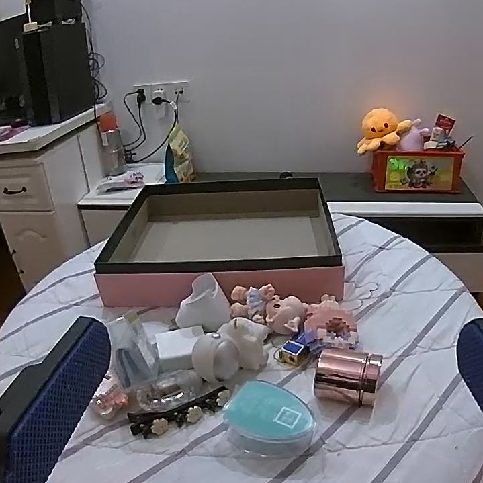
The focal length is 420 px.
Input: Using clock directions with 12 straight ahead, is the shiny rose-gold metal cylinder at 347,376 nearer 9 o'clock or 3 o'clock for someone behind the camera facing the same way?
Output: 3 o'clock
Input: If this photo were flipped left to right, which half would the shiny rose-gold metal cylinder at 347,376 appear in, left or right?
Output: left
